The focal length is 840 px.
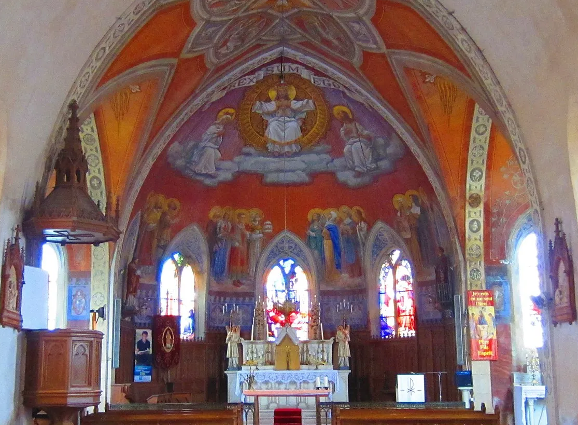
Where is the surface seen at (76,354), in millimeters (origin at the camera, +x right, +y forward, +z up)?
(-3960, 15548, -2652)

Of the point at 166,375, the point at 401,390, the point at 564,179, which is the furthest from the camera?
the point at 166,375

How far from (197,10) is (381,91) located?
237 inches

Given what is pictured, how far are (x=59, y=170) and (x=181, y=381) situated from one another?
1392cm

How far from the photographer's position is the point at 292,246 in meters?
30.2

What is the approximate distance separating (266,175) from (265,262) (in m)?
3.23

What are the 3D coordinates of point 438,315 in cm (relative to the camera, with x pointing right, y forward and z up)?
(473, 2670, -326)

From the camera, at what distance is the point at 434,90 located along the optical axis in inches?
850

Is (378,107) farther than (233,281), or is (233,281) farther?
(233,281)

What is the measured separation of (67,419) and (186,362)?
40.7ft

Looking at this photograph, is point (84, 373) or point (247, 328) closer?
point (84, 373)

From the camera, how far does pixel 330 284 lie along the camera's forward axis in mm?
30124

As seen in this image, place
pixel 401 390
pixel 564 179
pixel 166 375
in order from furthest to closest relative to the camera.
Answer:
pixel 166 375 → pixel 401 390 → pixel 564 179

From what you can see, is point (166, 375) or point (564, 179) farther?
point (166, 375)

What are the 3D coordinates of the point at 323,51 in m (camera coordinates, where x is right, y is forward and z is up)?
(0.95, 23.38, 4.48)

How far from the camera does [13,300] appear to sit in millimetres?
15147

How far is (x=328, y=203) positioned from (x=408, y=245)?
3225mm

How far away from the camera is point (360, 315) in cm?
2951

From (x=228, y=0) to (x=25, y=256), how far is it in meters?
7.92

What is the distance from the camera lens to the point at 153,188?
27.0m

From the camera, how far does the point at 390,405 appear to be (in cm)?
2131

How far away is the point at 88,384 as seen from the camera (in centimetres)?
1571

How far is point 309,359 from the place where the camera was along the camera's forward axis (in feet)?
90.6
